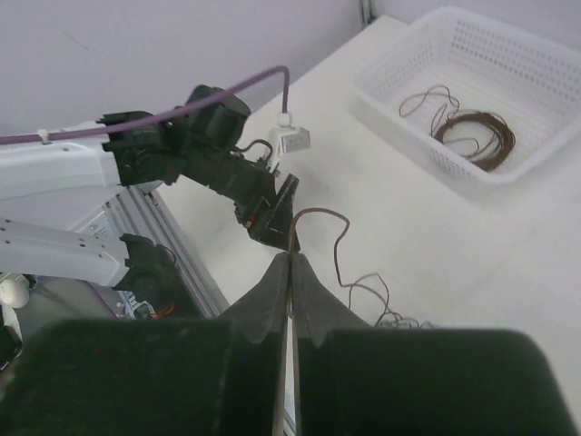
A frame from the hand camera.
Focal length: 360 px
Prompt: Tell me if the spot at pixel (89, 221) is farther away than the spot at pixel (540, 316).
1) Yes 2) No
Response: 1) Yes

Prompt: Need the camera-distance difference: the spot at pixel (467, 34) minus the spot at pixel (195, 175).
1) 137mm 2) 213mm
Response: 2) 213mm

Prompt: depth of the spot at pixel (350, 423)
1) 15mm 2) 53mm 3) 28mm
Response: 3) 28mm

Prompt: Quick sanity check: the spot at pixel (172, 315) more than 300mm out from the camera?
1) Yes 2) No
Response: 1) Yes

